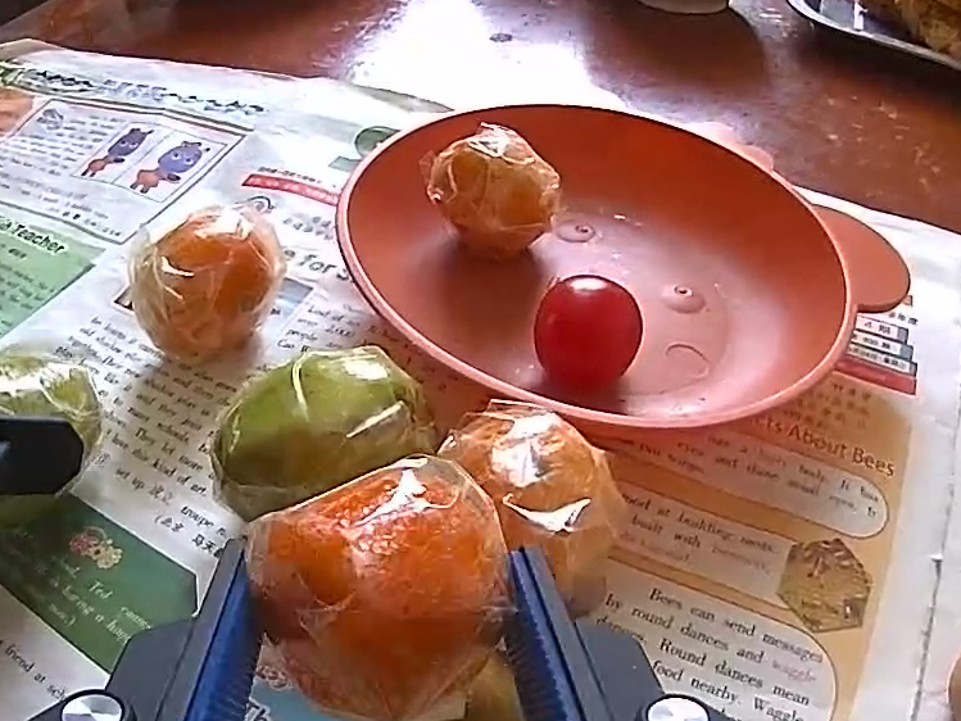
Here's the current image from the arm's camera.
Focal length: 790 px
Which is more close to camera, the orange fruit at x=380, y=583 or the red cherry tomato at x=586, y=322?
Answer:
The orange fruit.
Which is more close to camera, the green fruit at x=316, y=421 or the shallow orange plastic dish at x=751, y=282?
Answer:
The green fruit.
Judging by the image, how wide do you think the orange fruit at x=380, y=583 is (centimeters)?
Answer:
About 3.6 cm.
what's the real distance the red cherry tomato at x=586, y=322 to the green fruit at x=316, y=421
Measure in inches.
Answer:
About 2.9 in.
